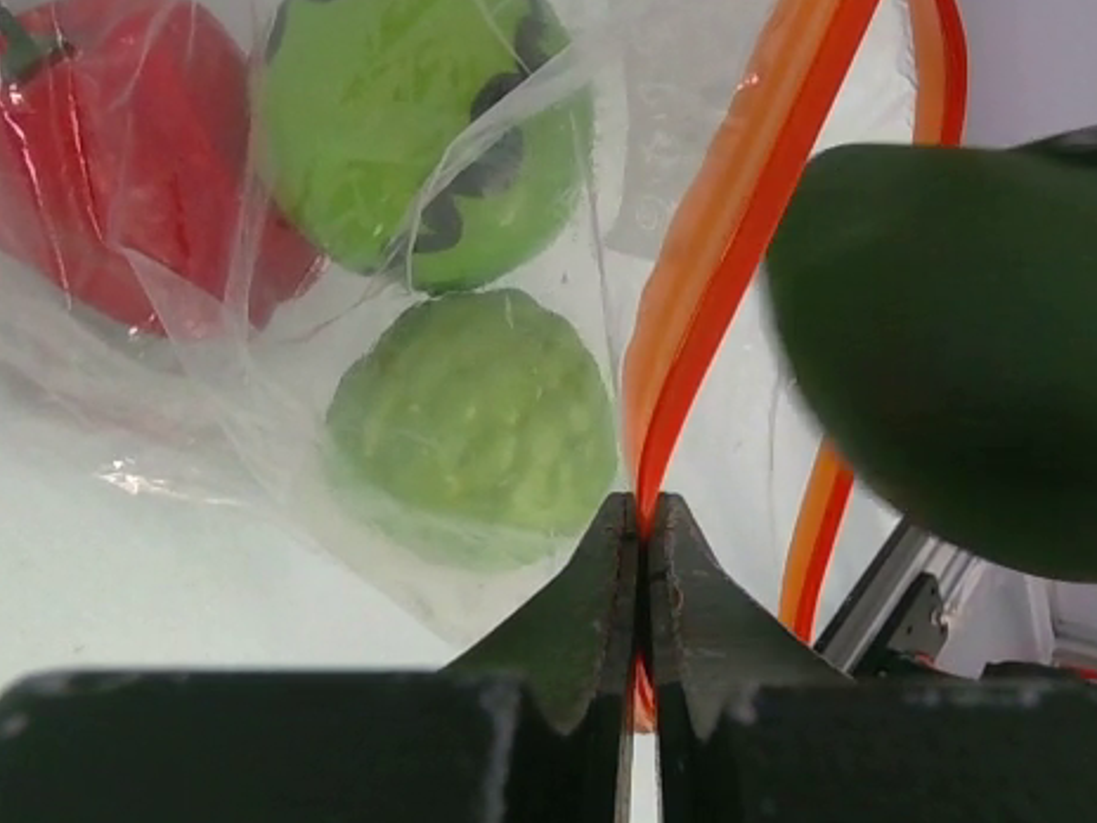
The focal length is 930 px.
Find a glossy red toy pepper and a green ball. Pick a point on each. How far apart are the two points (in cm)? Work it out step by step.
Glossy red toy pepper: pixel (81, 145), depth ≈ 24.7 cm
Green ball: pixel (396, 41), depth ≈ 26.3 cm
Offset in the image plane ≈ 8.8 cm
Depth offset = 26.3 - 24.7 = 1.6 cm
Total distance = sqrt(offset in the image plane^2 + depth offset^2) = sqrt(8.8^2 + 1.6^2) = 8.9 cm
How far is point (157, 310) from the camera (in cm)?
26.8
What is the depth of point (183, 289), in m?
0.270
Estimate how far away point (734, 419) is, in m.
0.505
